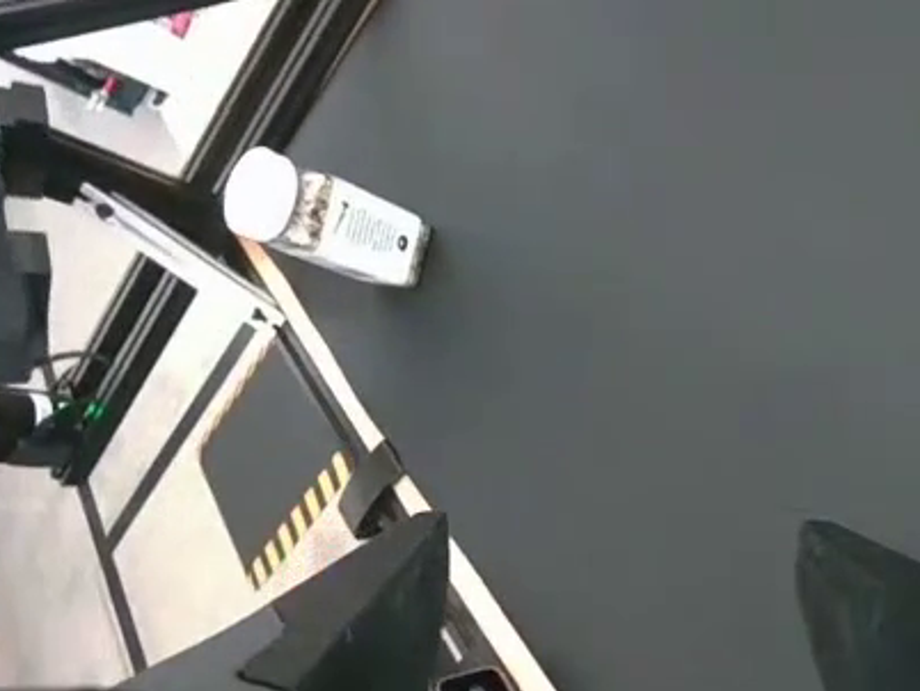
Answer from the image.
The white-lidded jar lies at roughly 0.371 m from the camera.
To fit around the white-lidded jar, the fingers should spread 0.045 m.
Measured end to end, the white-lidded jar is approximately 0.110 m.
